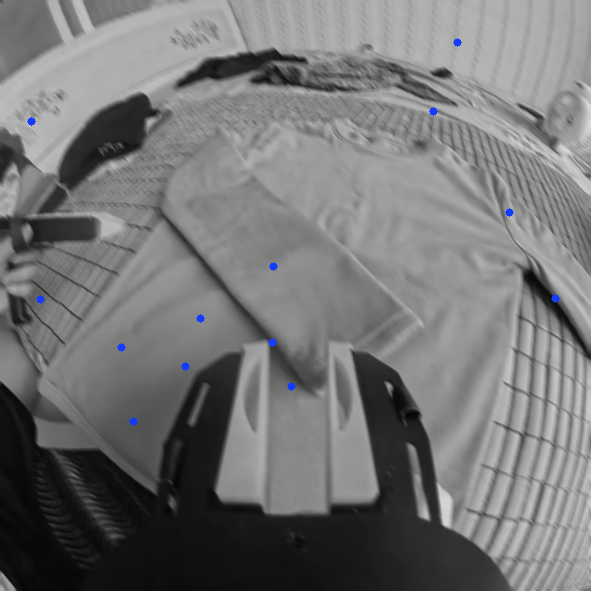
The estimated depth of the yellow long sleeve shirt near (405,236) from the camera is 10.3 inches.
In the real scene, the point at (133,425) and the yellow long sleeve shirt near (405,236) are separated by 13.1 inches, point to point.
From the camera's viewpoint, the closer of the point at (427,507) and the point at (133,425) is the point at (427,507).
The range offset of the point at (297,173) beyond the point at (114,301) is 3.8 inches.
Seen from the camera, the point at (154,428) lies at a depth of 7.0 inches.
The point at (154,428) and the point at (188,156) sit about 18.3 inches from each other.
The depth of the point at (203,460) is 2.3 inches.
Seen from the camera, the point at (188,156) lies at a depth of 16.8 inches.
